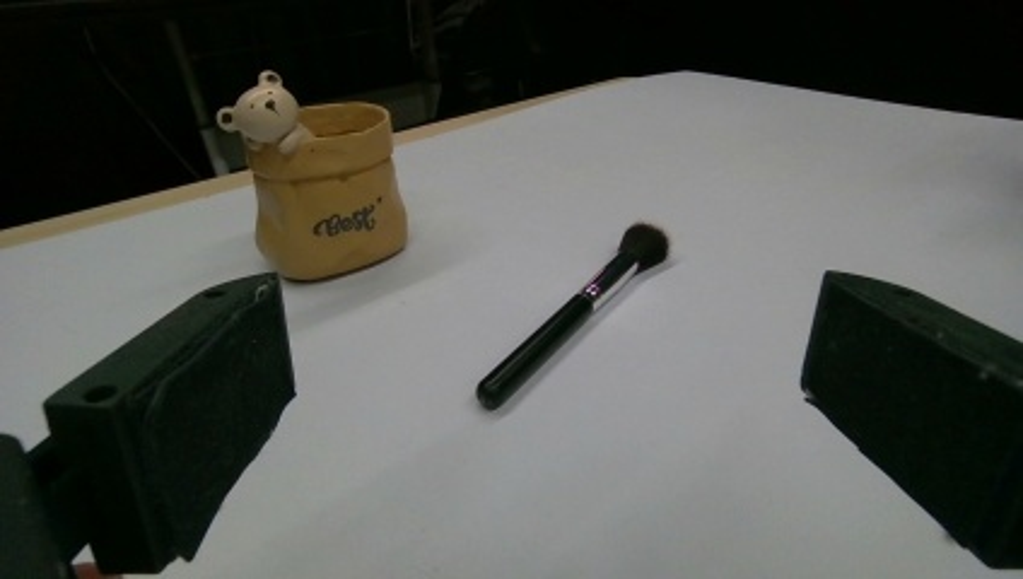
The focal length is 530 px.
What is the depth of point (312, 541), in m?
0.16
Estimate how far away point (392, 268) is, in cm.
28.9
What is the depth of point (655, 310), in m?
0.25
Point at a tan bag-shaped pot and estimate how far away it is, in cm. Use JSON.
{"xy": [326, 189], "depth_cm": 26.2}
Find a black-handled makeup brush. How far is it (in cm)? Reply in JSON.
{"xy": [568, 317], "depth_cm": 23.5}
